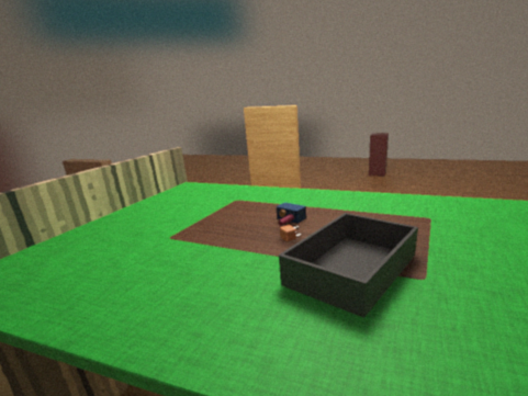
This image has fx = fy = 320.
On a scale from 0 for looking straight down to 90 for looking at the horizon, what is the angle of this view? 73 deg
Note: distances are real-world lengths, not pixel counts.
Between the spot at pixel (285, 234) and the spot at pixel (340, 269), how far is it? 0.198 m
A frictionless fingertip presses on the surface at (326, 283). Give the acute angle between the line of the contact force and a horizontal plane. 0 deg
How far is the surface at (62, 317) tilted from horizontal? 0 deg
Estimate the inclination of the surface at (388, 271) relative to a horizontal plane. 90 deg
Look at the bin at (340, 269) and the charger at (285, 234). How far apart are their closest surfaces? 0.100 m
